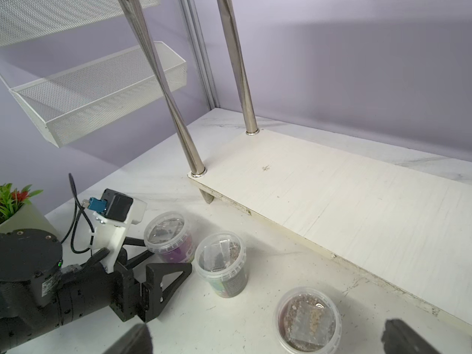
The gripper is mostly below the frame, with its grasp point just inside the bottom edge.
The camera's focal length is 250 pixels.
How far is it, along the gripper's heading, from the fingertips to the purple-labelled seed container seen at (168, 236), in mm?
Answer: Approximately 256 mm
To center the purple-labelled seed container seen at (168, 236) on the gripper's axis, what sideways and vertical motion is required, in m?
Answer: Left 0.152 m and down 0.144 m
